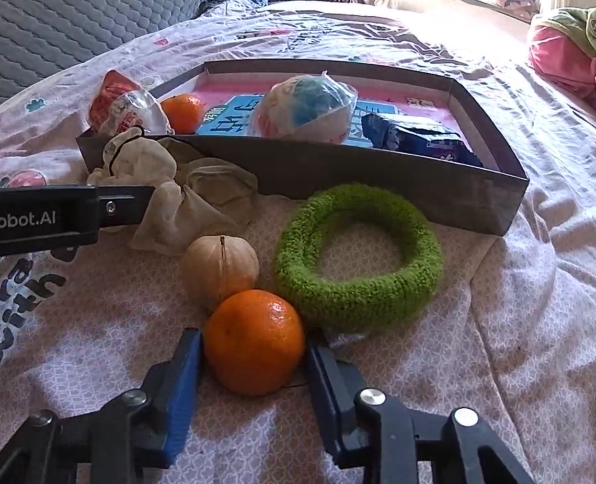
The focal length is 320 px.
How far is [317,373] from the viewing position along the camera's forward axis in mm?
93

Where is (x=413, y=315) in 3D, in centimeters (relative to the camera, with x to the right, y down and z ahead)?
(4.9, 3.0, 12.5)

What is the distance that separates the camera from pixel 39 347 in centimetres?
10.8

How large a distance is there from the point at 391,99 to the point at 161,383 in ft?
1.065

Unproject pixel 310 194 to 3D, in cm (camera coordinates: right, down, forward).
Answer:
(0.7, -2.6, 17.8)

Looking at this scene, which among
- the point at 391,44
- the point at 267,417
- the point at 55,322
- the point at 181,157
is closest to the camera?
the point at 267,417

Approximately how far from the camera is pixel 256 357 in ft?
0.326

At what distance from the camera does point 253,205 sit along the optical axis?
0.167 metres

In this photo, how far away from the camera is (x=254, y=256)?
5.04 inches

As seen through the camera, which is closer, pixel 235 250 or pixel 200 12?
pixel 235 250

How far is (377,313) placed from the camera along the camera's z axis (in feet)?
0.364

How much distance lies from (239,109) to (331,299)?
0.762 feet

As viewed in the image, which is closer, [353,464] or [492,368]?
[353,464]

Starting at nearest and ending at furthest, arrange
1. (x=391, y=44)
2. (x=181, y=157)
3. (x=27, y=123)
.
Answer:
(x=181, y=157)
(x=27, y=123)
(x=391, y=44)

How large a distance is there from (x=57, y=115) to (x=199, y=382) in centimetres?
42.0

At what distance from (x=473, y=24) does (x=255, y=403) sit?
121.26 inches

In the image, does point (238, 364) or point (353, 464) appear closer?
point (353, 464)

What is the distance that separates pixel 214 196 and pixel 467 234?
0.138 meters

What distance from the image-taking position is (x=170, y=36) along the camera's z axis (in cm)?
59.0

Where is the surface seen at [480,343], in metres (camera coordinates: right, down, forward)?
(0.079, 0.041, 0.116)

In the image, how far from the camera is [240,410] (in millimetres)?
100

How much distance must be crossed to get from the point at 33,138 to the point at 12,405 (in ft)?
1.120

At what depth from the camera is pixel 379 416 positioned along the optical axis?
0.070 meters
